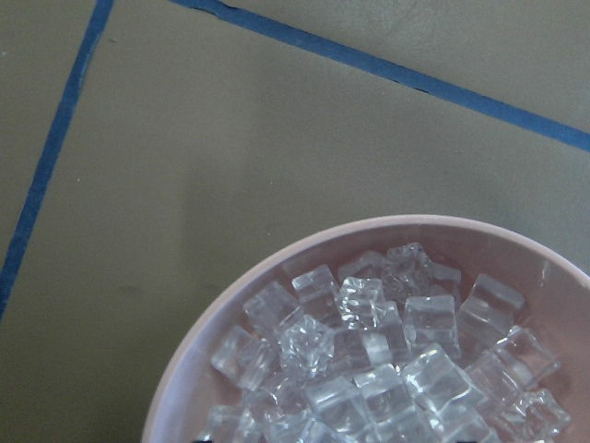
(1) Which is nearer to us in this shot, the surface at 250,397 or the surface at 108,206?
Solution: the surface at 250,397
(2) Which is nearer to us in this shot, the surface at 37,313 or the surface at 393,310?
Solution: the surface at 393,310
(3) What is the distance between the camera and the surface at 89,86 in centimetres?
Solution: about 25.0 centimetres
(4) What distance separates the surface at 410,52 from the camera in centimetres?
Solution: about 25.3 centimetres
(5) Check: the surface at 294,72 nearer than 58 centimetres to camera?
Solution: yep
